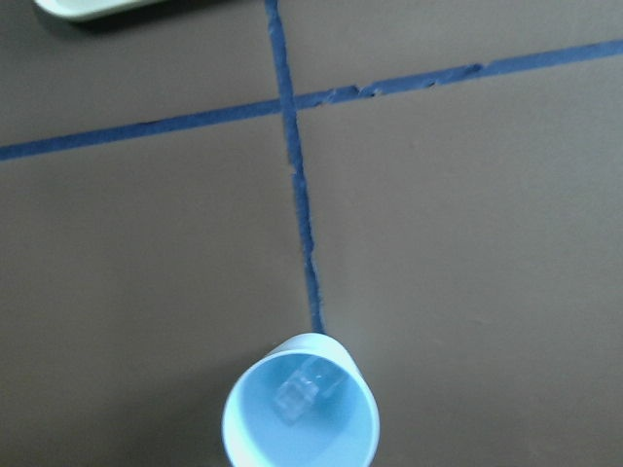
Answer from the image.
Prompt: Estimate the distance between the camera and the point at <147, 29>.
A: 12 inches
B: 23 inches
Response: A

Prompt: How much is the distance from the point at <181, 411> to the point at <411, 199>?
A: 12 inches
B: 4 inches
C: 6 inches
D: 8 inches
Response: D

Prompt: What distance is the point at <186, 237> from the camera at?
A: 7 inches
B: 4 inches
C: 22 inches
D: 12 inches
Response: D

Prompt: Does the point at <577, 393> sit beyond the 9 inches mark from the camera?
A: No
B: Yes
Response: B

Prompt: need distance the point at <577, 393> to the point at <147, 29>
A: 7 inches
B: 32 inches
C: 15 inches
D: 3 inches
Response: C

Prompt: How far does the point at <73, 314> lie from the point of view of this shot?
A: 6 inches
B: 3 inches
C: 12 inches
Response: C

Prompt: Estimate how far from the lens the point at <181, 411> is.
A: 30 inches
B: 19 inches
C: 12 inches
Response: C

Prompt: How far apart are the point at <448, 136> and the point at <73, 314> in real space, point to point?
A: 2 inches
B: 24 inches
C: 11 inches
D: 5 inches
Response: C

